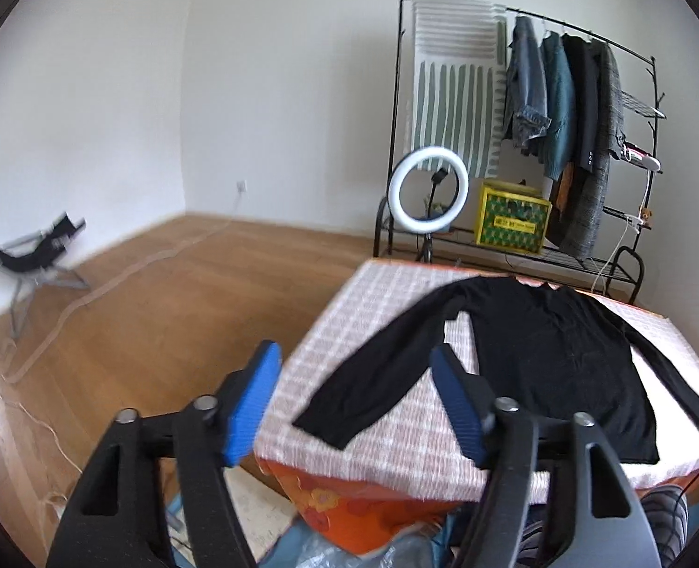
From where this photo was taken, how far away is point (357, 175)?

1.74 meters

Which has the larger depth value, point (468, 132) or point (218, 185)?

Point (218, 185)

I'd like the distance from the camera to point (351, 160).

1.71 meters

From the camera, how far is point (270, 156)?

1.89 meters

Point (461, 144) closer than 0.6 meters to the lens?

No

